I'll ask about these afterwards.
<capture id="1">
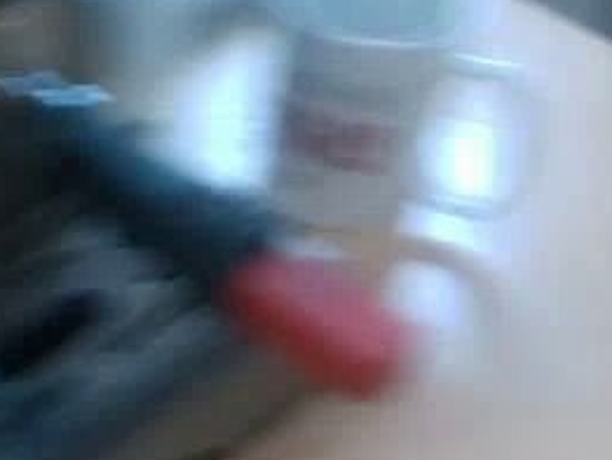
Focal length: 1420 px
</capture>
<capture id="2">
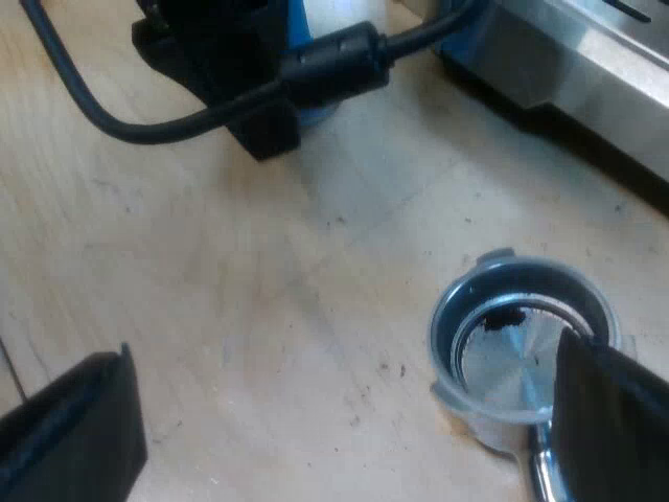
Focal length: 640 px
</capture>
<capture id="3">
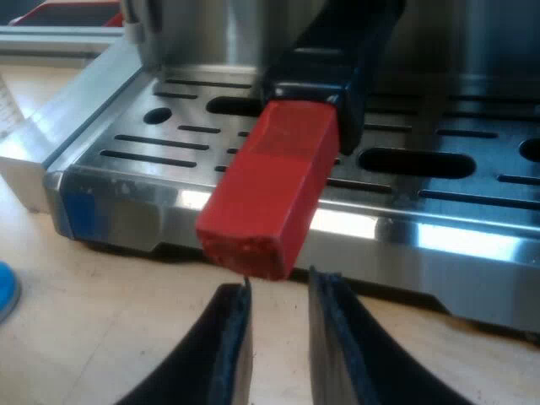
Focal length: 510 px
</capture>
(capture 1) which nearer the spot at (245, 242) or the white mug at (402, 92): the spot at (245, 242)
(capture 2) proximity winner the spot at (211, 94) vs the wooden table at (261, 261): the spot at (211, 94)
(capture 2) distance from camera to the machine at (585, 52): 25.5 cm
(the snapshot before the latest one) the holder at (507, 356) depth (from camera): 23.8 cm
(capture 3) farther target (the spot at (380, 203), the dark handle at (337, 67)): the spot at (380, 203)
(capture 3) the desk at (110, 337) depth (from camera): 28.6 cm
